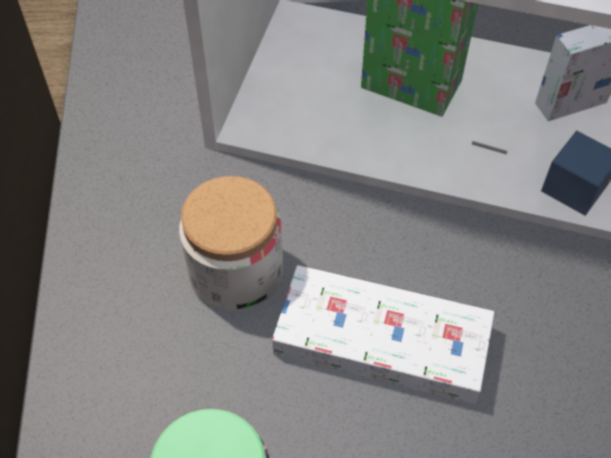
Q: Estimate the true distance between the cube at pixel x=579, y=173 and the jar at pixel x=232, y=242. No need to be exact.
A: approximately 33 cm
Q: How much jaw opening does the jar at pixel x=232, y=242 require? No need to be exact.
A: approximately 8 cm
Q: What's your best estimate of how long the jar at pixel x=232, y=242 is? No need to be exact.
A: approximately 12 cm
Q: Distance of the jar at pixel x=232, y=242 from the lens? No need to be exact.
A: approximately 72 cm
